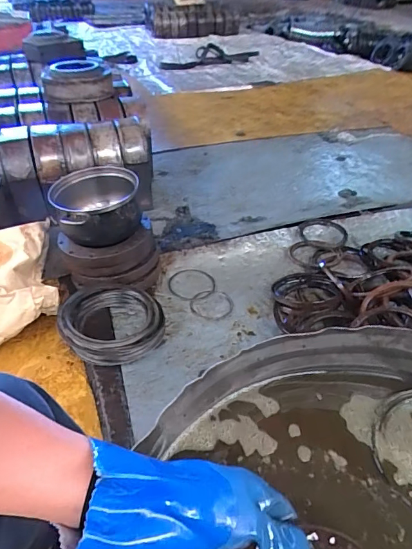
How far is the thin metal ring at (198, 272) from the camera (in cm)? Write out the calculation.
Opposite edges: (167, 285), (216, 285)
Physical size ≈ 13.1 cm
Size in pixels = 216 − 167 = 49 px
Focal length ≈ 410 px
Depth = focal length × physical size ÷ size in pixels = 410 × 13.1 ÷ 49 = 109.6 cm
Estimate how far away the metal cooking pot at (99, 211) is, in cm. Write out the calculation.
Opposite edges: (49, 206), (140, 206)
Physical size ≈ 22.7 cm
Size in pixels = 140 − 49 = 91 px
Depth = focal length × physical size ÷ size in pixels = 410 × 22.7 ÷ 91 = 102.3 cm
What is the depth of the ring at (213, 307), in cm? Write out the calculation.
Opposite edges: (189, 305), (233, 305)
Physical size ≈ 11.4 cm
Size in pixels = 233 − 189 = 44 px
Depth = focal length × physical size ÷ size in pixels = 410 × 11.4 ÷ 44 = 106.2 cm
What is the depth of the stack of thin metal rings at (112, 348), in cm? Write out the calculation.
Opposite edges: (57, 325), (165, 325)
Physical size ≈ 24.1 cm
Size in pixels = 165 − 57 = 108 px
Depth = focal length × physical size ÷ size in pixels = 410 × 24.1 ÷ 108 = 91.5 cm
